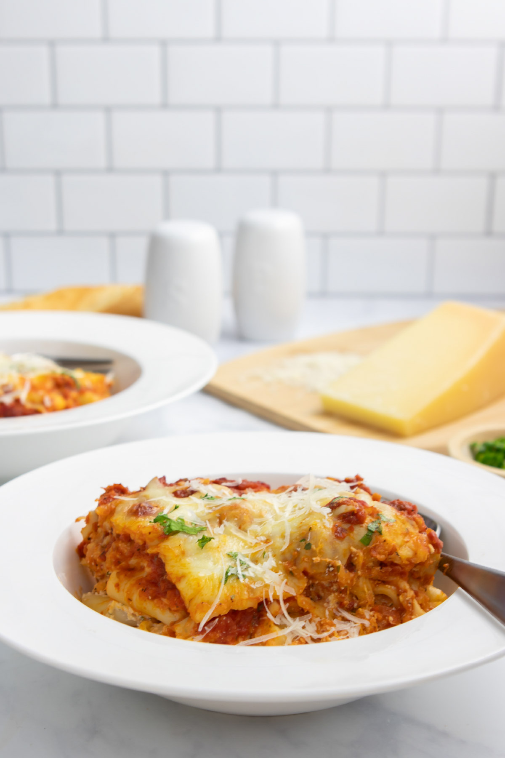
Width of the white salt shaker at [269, 273] greater than 3 inches?
Answer:
nope
Next: overall length of the white salt shaker at [269, 273].
Answer:
approx. 3.5 inches
